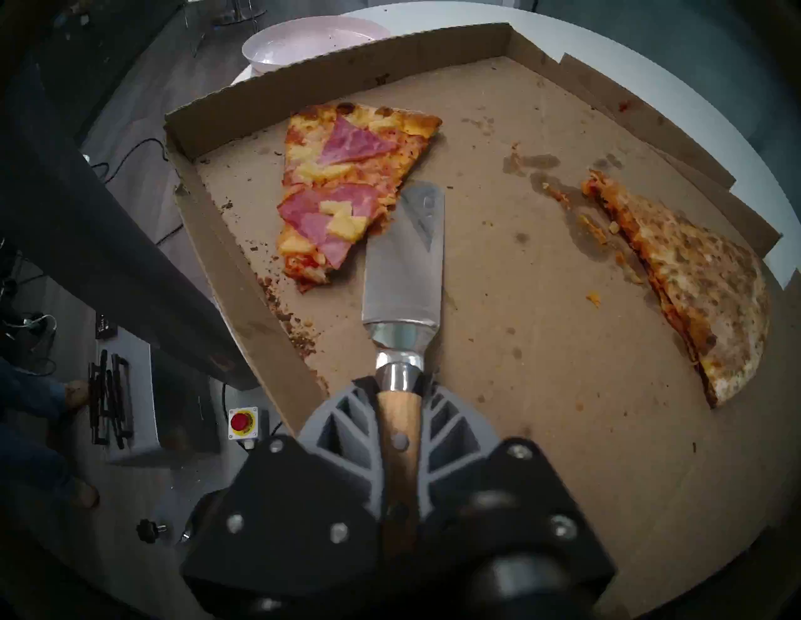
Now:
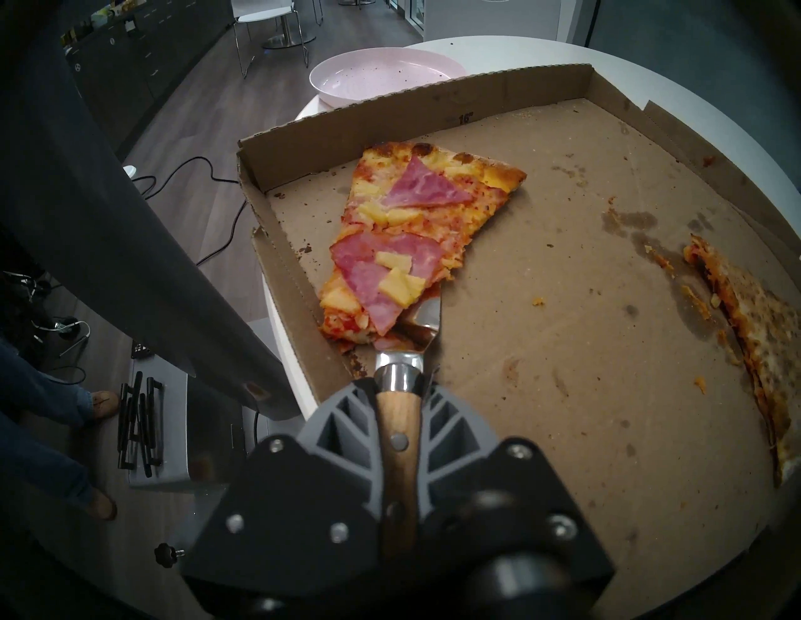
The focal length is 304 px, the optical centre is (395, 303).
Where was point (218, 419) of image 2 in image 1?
[186, 394]
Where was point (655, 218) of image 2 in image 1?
[557, 159]
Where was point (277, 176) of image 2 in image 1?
[202, 144]
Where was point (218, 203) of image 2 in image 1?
[171, 185]
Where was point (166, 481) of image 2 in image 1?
[139, 452]
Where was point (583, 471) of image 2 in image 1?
[465, 368]
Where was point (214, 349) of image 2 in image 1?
[170, 318]
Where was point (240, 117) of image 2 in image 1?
[190, 95]
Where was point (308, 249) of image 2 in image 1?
[230, 205]
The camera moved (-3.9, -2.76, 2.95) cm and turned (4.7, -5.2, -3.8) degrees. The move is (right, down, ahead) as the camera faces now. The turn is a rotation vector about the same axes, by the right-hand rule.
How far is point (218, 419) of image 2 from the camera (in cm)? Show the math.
In image 1: (186, 394)
Lens distortion: too large to triangulate
Estimated depth ≈ 65.2 cm
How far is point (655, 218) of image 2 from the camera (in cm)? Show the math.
In image 1: (557, 159)
Lens distortion: too large to triangulate
Estimated depth ≈ 22.3 cm
